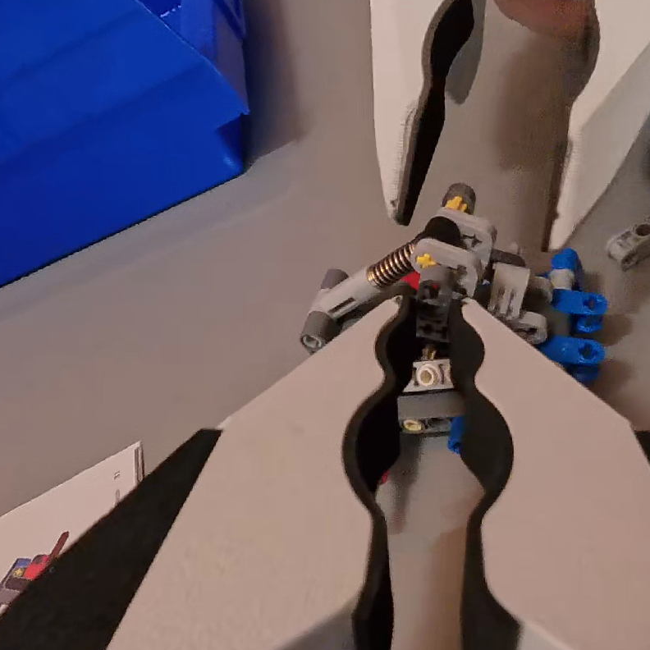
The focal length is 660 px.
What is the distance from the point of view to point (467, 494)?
0.560ft

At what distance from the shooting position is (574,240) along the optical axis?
20.2cm

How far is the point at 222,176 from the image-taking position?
0.307 metres

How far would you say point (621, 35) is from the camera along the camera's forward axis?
129mm

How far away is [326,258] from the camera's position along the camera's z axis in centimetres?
25.1

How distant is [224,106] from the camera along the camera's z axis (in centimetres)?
27.9

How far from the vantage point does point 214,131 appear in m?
0.289

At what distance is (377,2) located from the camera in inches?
6.04
